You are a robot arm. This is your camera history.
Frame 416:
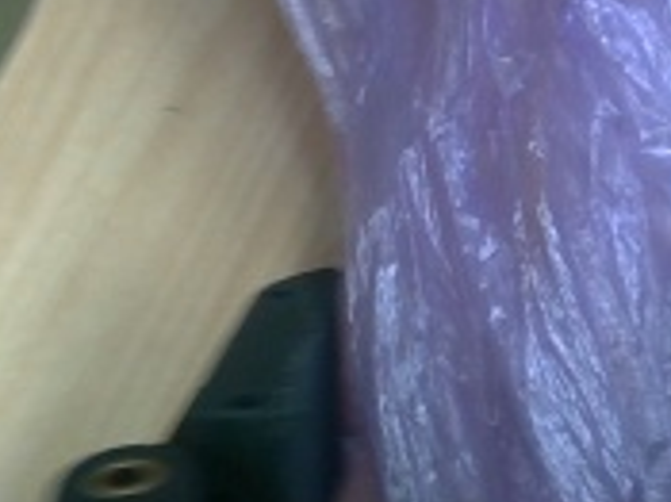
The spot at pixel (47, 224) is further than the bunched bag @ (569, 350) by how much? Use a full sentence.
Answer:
In this image, the spot at pixel (47, 224) is behind the bunched bag @ (569, 350) by roughly 4.2 centimeters.
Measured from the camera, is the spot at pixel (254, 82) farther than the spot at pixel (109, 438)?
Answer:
yes
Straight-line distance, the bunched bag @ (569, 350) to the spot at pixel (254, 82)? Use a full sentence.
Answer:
Between the bunched bag @ (569, 350) and the spot at pixel (254, 82), the distance is 7.4 centimeters.
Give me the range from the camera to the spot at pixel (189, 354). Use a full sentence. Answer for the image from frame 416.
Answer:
Seen from the camera, the spot at pixel (189, 354) lies at a depth of 11.5 centimeters.
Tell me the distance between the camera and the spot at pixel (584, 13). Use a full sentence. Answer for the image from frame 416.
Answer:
The depth of the spot at pixel (584, 13) is 10.4 centimeters.
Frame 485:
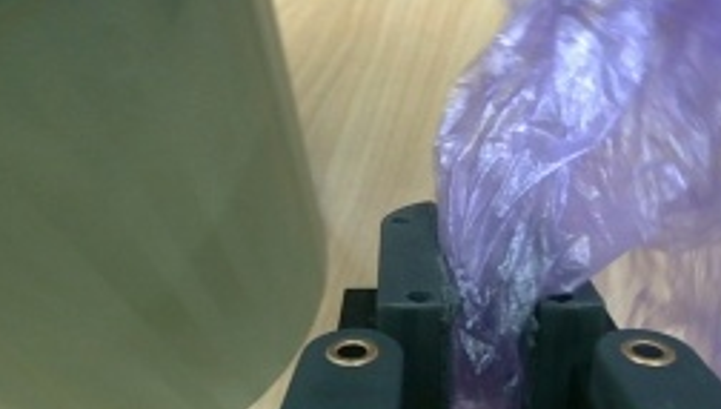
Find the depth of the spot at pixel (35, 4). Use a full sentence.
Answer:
From where the picture was taken, the spot at pixel (35, 4) is about 11.2 centimeters away.
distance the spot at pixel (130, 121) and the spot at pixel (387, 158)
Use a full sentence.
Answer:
Between the spot at pixel (130, 121) and the spot at pixel (387, 158), the distance is 18.7 centimeters.
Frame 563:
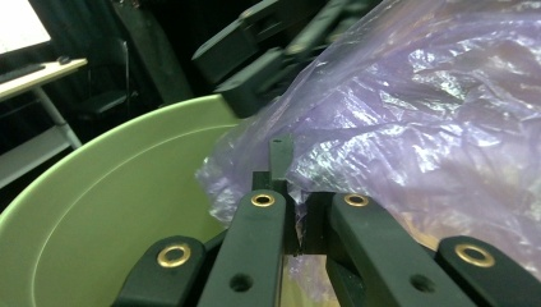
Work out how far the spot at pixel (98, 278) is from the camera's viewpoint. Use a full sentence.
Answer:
In camera coordinates, the spot at pixel (98, 278) has a depth of 21.7 centimeters.
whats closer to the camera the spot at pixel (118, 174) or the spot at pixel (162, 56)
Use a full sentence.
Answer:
Of the spot at pixel (118, 174) and the spot at pixel (162, 56), the camera is closer to the spot at pixel (118, 174).
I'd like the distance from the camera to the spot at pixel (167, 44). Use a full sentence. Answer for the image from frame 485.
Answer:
From the lens, the spot at pixel (167, 44) is about 13.8 centimeters away.
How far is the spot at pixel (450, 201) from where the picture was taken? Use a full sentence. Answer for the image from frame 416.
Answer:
Relative to the camera, the spot at pixel (450, 201) sits at a depth of 9.6 centimeters.
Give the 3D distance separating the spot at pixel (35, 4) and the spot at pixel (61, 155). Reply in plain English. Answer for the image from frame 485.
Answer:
Straight-line distance, the spot at pixel (35, 4) to the spot at pixel (61, 155): 3.1 centimeters.
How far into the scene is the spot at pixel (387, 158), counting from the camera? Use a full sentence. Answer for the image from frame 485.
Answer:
The depth of the spot at pixel (387, 158) is 31.4 centimeters.
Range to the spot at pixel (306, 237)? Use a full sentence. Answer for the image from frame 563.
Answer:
The camera is separated from the spot at pixel (306, 237) by 8.9 centimeters.
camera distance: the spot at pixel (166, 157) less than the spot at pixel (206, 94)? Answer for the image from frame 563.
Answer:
yes
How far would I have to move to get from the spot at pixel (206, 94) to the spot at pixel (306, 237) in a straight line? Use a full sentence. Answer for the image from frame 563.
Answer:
The distance of the spot at pixel (206, 94) from the spot at pixel (306, 237) is about 150.4 centimeters.
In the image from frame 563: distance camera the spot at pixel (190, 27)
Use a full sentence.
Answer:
The camera's distance to the spot at pixel (190, 27) comes out to 123.8 centimeters.
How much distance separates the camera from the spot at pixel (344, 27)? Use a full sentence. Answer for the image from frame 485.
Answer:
The spot at pixel (344, 27) has a depth from the camera of 39.8 centimeters.
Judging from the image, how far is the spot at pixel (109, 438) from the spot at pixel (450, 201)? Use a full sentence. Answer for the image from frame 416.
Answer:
A straight line from the spot at pixel (109, 438) to the spot at pixel (450, 201) would be 5.3 centimeters long.
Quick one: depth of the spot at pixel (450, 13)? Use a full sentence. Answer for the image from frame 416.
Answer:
The distance between the lens and the spot at pixel (450, 13) is 11.1 centimeters.
